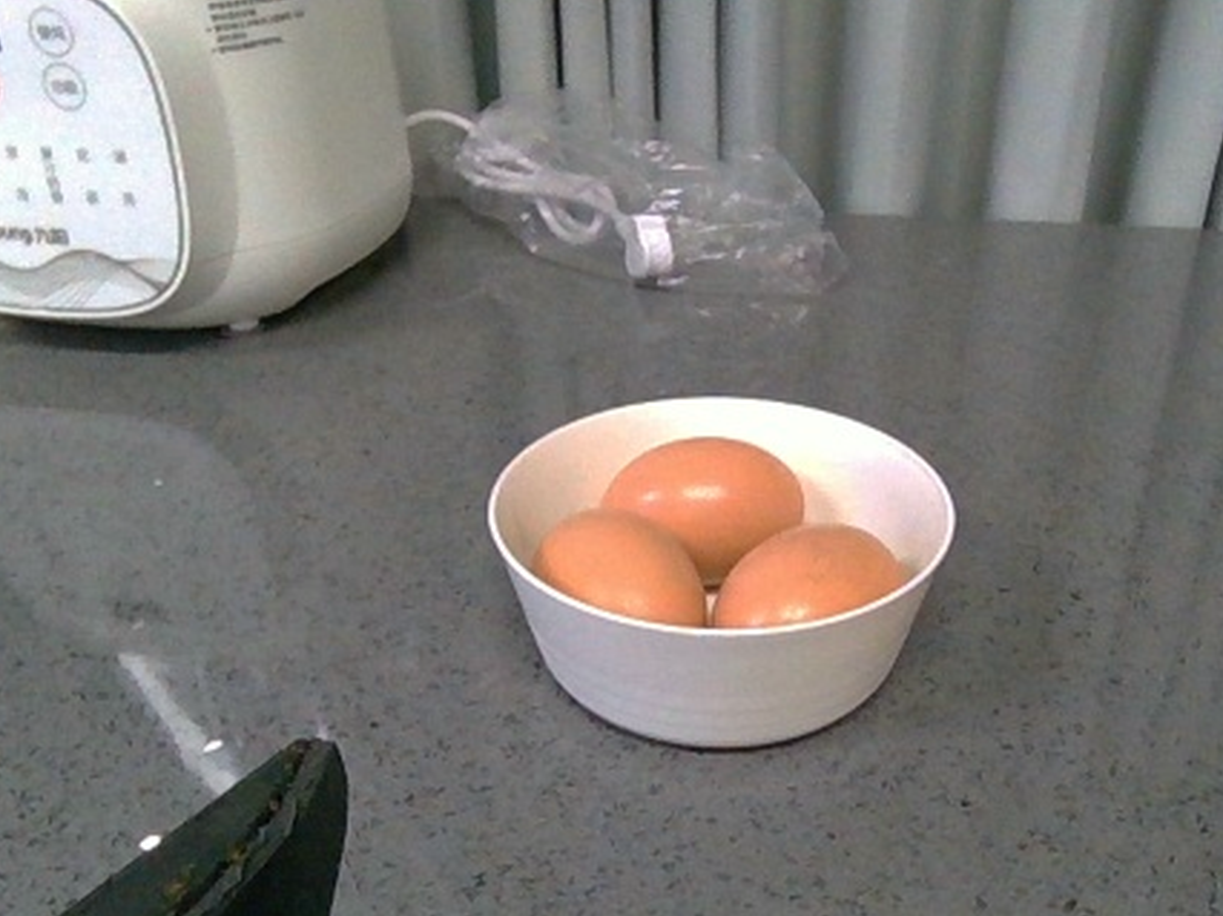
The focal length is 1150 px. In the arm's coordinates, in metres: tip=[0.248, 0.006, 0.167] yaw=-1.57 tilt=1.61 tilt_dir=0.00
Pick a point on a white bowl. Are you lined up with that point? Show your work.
White bowl: pixel (699, 687)
Going straight down, the gripper lands: below the image
Gap right in the image ≈ -0.010 m
Gap up in the image ≈ 0.135 m
Image right, in the arm's axes = (cos(yaw), sin(yaw)) = (cos(-1.57), sin(-1.57)) = (0.001, -1.000)
Image up, in the arm's axes = (-sin(yaw), cos(yaw)) = (1.000, 0.001)
Move = gap right × image right + gap up × image up = -0.010 × (0.001, -1.000) + 0.135 × (1.000, 0.001) = (0.135, 0.010) m
Goal = tip + move = (0.248, 0.006) + (0.135, 0.010) = (0.383, 0.016) m
Length of the move = √(0.135² + 0.010²) = 0.135 m
Lined up (within 0.02 m)? 0.135 ≥ 0.02, so no
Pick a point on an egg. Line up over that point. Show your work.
Egg: pixel (813, 572)
Going straight down, the gripper lands: below the image
Gap right in the image ≈ 0.017 m
Gap up in the image ≈ 0.155 m
Image right, in the arm's axes = (cos(yaw), sin(yaw)) = (cos(-1.57), sin(-1.57)) = (0.001, -1.000)
Image up, in the arm's axes = (-sin(yaw), cos(yaw)) = (1.000, 0.001)
Move = gap right × image right + gap up × image up = 0.017 × (0.001, -1.000) + 0.155 × (1.000, 0.001) = (0.155, -0.017) m
Goal = tip + move = (0.248, 0.006) + (0.155, -0.017) = (0.403, -0.011) m
Length of the move = √(0.155² + (-0.017)²) = 0.156 m
Lined up before moving (within 0.02 m)? 0.156 ≥ 0.02, so no
